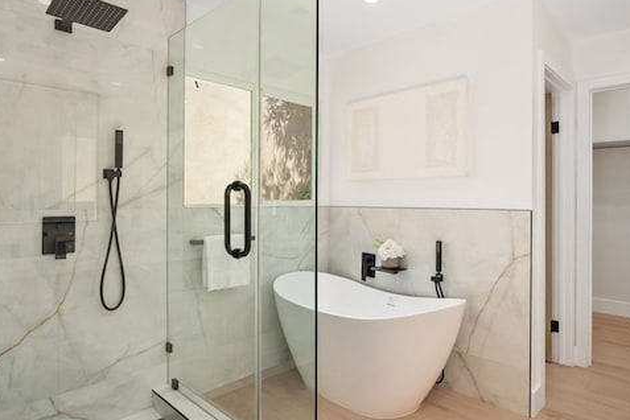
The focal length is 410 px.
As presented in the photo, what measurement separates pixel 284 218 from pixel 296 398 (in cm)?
73

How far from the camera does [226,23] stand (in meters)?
1.99

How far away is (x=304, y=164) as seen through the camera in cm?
172

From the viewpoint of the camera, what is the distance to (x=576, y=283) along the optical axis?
116 inches

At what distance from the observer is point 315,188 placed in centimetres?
170

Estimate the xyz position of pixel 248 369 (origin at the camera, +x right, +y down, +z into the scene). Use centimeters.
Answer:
(-28, 69, 182)

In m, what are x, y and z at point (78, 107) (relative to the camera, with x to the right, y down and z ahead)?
(-1.12, -0.49, 2.05)

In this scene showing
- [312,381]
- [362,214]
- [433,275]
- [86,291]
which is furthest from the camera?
[362,214]

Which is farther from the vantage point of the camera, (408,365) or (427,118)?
(427,118)

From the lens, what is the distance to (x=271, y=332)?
1.77 m

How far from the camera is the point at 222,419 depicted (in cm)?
200

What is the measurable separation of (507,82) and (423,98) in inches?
23.4

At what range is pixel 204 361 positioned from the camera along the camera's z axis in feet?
7.09

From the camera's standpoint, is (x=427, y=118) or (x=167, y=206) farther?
(x=427, y=118)

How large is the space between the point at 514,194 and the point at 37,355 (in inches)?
103

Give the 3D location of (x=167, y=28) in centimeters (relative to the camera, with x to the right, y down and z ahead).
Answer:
(-80, -100, 231)

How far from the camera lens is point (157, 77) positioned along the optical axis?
2.27 metres

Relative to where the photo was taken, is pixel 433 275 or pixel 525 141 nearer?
pixel 525 141

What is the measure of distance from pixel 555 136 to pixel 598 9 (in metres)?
0.92

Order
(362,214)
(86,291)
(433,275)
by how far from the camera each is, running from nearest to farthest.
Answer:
(86,291) < (433,275) < (362,214)

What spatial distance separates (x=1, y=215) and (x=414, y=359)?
6.76ft

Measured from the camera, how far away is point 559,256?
3001 millimetres

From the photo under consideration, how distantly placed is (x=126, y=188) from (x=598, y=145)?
447 centimetres
